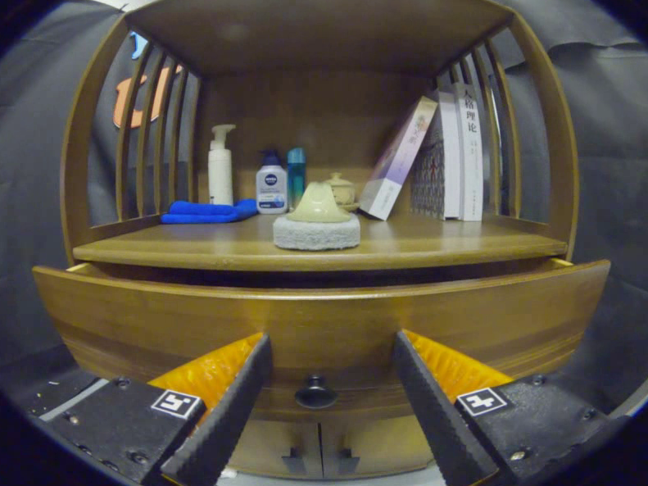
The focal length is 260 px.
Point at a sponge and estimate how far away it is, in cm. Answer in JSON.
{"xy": [298, 235], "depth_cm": 20.7}
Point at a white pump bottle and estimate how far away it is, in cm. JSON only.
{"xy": [221, 194], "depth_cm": 44.5}
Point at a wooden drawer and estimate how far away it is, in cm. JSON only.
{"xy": [138, 325], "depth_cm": 13.4}
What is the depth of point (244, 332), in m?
0.136
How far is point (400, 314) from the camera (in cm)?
13.8
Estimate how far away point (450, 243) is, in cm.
22.5
